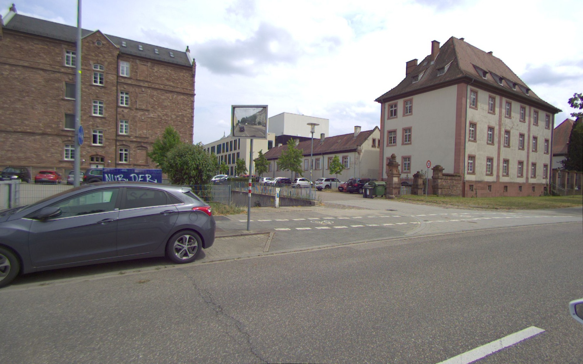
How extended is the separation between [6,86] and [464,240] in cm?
4888

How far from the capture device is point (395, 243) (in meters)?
7.51

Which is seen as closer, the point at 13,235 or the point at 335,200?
the point at 13,235

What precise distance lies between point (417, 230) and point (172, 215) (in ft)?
23.7

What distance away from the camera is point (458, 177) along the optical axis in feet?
98.7

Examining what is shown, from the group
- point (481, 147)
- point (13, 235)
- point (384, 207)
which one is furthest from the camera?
point (481, 147)

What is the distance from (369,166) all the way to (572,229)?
3393cm

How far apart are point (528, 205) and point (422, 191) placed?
901 centimetres

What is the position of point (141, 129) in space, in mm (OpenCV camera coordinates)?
(-21655, -7484, 42657)

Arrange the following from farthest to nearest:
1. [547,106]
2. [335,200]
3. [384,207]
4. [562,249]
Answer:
[547,106]
[335,200]
[384,207]
[562,249]

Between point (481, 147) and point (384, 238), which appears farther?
point (481, 147)

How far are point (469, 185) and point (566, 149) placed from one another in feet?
112

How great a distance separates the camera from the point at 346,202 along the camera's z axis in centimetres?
1884

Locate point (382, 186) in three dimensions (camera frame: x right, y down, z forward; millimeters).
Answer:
(8182, 221, 27617)

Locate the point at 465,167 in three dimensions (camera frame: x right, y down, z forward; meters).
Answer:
(17.95, -1.71, 31.27)

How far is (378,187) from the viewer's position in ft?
89.8

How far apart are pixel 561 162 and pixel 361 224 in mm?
60600

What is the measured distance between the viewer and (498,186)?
1380 inches

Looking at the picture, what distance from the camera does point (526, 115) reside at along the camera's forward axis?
38.4 m

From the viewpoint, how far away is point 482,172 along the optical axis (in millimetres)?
33166

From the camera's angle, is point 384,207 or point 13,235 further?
point 384,207

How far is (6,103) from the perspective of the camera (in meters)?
35.4

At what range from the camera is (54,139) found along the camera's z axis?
37739 mm
